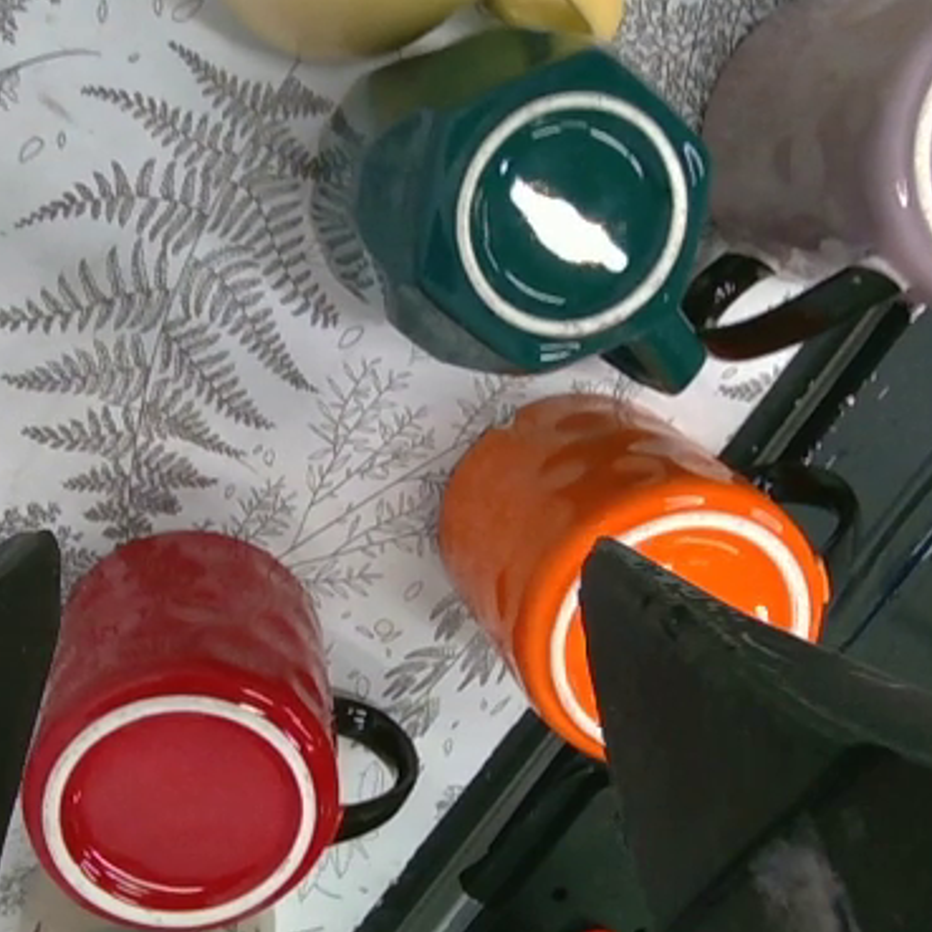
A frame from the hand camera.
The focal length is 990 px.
**Question:** Looking at this photo, which side of the orange mug at 589,468 holds the red mug at 180,796, right or left? Format: JSON
**Answer:** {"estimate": "left"}

**Question:** To slide the orange mug at 589,468 away from the mauve mug at 915,132, which way should I push it, left or right, from the camera's view? Format: JSON
**Answer:** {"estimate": "left"}

**Question:** If the red mug at 180,796 drifted to the right in the image and the green mug at 511,185 didn't move, would the two get closer horizontally? Format: JSON
**Answer:** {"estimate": "yes"}

**Question:** If a pointer landed on the mauve mug at 915,132 when it was meant for the green mug at 511,185, which direction would correct it, right or left? Format: JSON
**Answer:** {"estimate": "left"}

